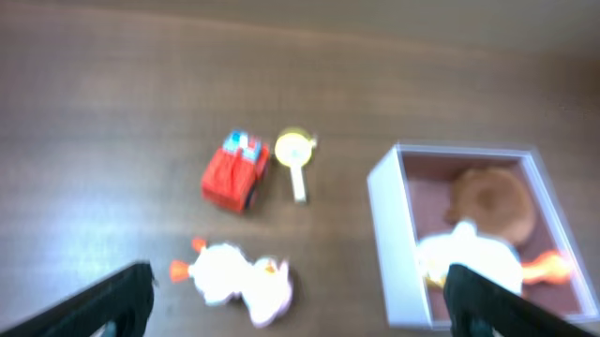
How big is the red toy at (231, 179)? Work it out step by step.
Real size ≈ 9.0 cm
Edges: (219, 205), (253, 137)
Apparent size = √((253 − 219)² + (205 − 137)²) = 76 px
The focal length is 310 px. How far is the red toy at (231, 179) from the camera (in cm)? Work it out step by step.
Depth = focal length × real size / apparent size = 310 × 9.0 / 76 = 36.7 cm
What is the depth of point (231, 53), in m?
0.495
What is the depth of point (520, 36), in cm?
58.4
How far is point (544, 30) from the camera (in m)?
0.575
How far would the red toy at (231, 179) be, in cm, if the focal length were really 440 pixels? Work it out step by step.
Depth = focal length × real size / apparent size = 440 × 9.0 / 76 = 52.1 cm
